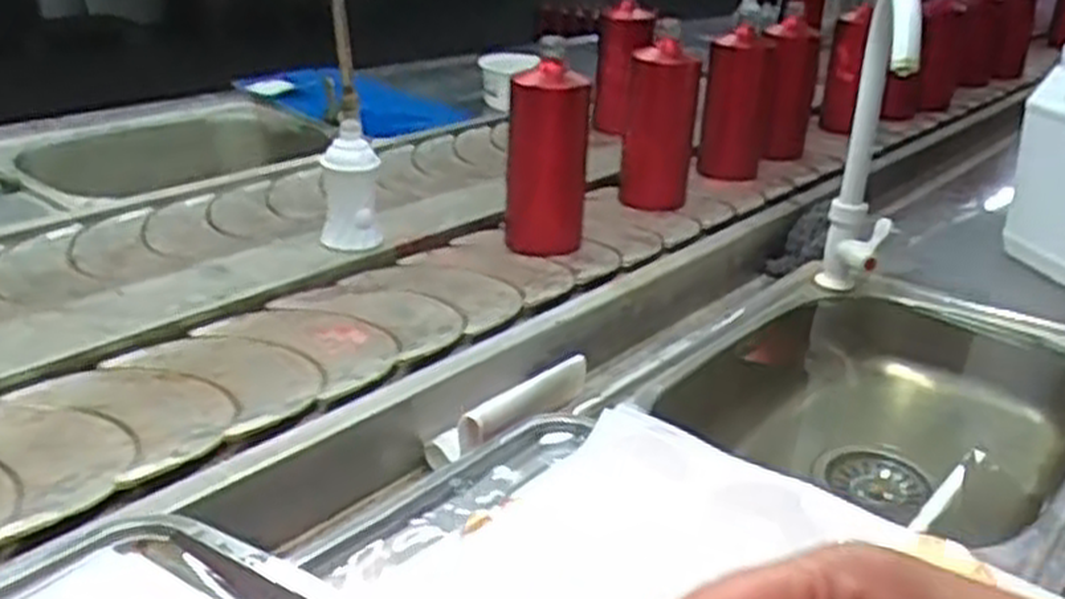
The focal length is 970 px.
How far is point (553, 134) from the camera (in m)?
0.96
